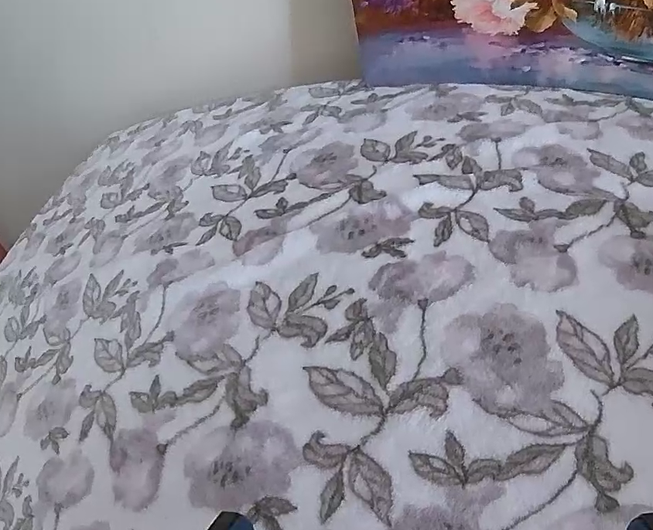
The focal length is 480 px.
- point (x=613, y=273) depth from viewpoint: 0.267 m
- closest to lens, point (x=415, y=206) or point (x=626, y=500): point (x=626, y=500)
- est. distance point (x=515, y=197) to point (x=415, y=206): 0.077 m
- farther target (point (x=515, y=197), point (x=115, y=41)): point (x=115, y=41)
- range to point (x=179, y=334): 0.347 m
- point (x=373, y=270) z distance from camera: 0.328 m
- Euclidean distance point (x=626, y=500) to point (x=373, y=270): 0.217 m
